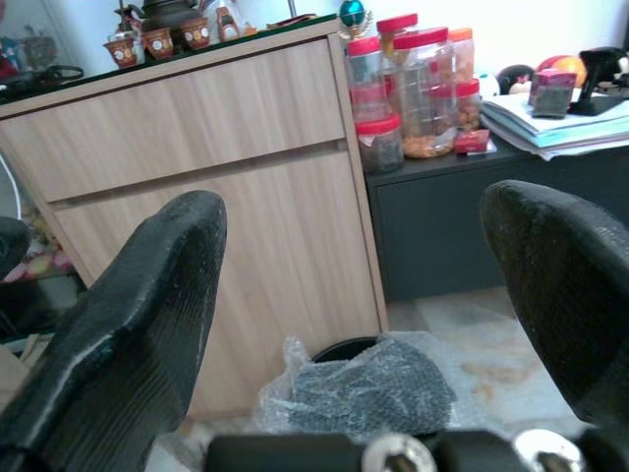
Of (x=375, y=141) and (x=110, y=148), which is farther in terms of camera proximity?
(x=375, y=141)

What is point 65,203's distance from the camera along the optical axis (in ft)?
2.348

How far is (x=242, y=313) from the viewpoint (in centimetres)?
83.7

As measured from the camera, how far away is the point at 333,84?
60.4 cm

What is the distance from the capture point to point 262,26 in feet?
3.529

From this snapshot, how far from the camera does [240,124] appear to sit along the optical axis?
0.636 metres

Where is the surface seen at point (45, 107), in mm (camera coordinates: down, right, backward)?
(-189, -416, -629)

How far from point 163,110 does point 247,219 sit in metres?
0.227

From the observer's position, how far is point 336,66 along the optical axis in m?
0.591

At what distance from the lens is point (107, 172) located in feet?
2.232

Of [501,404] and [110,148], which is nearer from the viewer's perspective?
[110,148]

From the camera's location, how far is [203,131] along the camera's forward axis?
0.642 m

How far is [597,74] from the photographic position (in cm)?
78.0

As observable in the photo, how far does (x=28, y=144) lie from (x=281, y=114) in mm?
419

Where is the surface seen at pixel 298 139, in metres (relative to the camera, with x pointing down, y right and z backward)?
(-0.145, -0.021, -0.648)

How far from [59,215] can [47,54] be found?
0.629 meters

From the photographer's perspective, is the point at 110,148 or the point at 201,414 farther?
the point at 201,414

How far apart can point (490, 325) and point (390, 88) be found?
75.1 cm

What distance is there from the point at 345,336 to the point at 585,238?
0.836 m

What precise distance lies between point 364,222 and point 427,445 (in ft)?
2.232

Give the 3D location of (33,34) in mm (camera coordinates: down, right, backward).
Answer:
(-517, -741, -1078)
